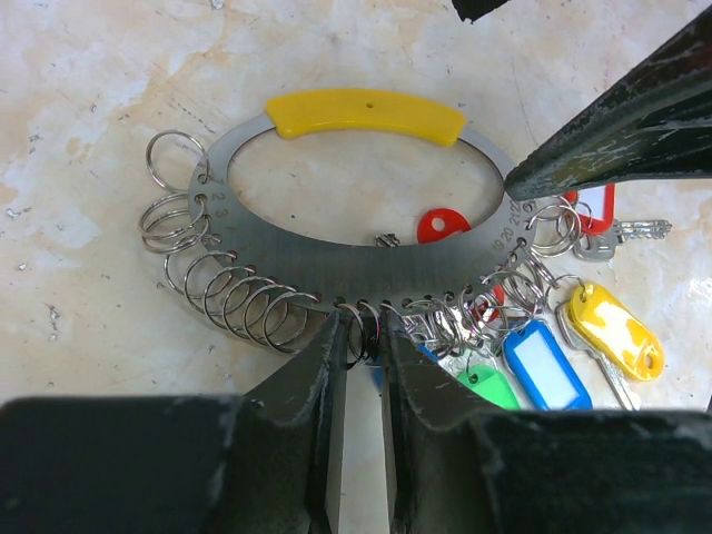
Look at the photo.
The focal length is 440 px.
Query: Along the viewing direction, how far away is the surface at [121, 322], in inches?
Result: 5.7 inches.
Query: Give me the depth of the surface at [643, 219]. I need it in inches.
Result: 7.7 inches.
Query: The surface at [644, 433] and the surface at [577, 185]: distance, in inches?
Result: 3.4 inches.
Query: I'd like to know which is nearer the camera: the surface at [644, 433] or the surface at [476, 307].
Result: The surface at [644, 433].
